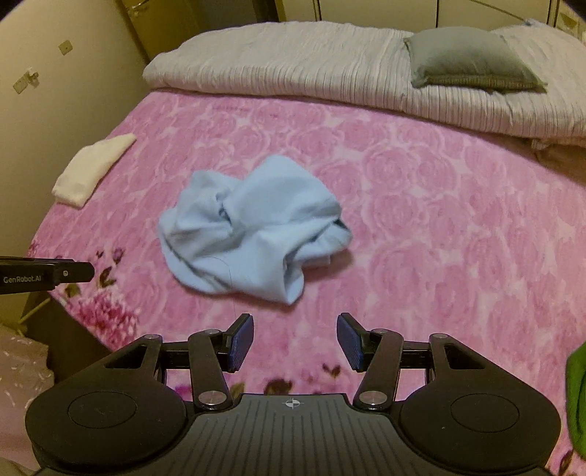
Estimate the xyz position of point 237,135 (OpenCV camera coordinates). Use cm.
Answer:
(-16.1, -35.2, 72.6)

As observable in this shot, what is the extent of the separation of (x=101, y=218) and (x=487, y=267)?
98.6 cm

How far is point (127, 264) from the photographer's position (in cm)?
56.9

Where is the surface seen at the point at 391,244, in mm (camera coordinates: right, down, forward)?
(186, -25, 498)

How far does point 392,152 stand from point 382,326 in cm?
42.4

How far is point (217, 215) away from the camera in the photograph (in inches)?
18.68

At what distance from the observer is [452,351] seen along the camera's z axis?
0.257 feet

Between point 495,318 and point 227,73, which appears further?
point 227,73

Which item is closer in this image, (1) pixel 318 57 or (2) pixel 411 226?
(2) pixel 411 226

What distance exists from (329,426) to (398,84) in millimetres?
800

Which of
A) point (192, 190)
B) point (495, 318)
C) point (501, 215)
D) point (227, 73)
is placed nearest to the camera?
point (495, 318)

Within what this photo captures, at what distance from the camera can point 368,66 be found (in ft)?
2.150

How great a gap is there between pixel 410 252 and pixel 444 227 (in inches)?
4.05

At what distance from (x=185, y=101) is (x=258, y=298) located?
87.3cm

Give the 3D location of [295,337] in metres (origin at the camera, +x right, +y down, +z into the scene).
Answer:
(0.004, 0.133, 0.444)

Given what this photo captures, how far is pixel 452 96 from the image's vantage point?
0.542 m

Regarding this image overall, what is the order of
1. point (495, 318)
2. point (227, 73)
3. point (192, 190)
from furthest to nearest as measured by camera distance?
1. point (227, 73)
2. point (192, 190)
3. point (495, 318)

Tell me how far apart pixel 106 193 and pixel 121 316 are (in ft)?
1.495

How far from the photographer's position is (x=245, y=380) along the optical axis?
420mm

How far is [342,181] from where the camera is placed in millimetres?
589

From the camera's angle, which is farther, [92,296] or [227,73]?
[227,73]

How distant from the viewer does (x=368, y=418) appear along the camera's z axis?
0.169 feet

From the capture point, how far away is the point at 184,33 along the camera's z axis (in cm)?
159.3
